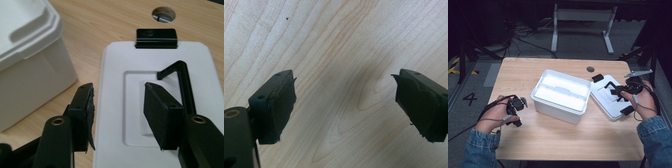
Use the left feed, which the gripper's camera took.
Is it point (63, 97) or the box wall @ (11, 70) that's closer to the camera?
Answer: the box wall @ (11, 70)
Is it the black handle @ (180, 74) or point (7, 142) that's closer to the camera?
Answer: the black handle @ (180, 74)
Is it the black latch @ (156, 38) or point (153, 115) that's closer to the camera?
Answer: point (153, 115)
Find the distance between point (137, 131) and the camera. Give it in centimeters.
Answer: 21.8 cm
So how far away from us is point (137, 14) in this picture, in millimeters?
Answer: 326 mm
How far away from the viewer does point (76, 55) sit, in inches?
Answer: 11.4 in
